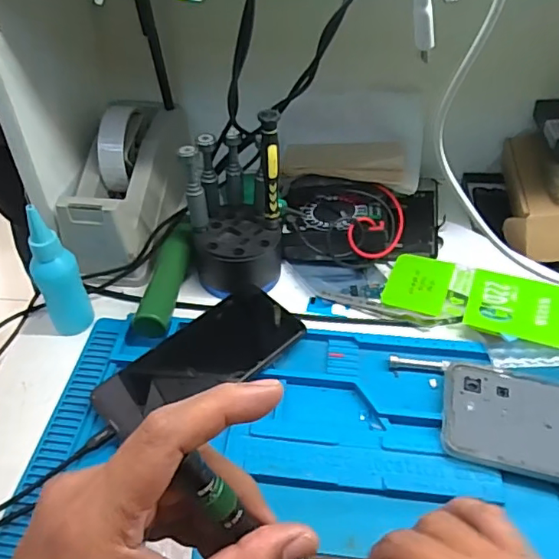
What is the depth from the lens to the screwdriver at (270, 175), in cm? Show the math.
Edges: (271, 109), (271, 228)
True span across the view ~ 9.9 cm
Span in the image = 228 - 109 = 119 px
Focal length ~ 540 px
Distance from the camera = focal length * true span / span in the image = 540 * 9.9 / 119 = 44.9 cm
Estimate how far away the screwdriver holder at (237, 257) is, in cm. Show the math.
Edges: (224, 205), (224, 297)
True span across the view ~ 8.5 cm
Span in the image = 297 - 205 = 92 px
Distance from the camera = focal length * true span / span in the image = 540 * 8.5 / 92 = 49.9 cm
